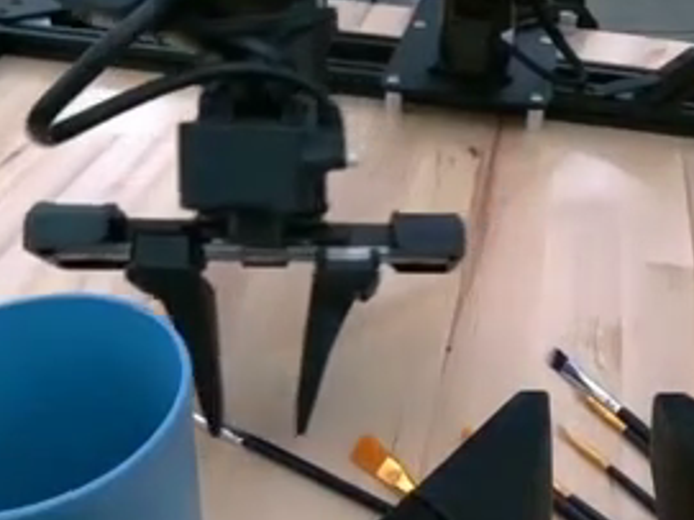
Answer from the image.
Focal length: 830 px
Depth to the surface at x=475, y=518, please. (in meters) 0.069 meters
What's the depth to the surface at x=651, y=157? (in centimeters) 57.6 centimeters
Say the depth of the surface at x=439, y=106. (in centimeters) 63.7 centimeters
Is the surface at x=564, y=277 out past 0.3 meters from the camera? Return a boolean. True
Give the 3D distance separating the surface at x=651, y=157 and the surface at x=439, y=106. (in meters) 0.166 meters
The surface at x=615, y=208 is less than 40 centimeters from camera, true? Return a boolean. False
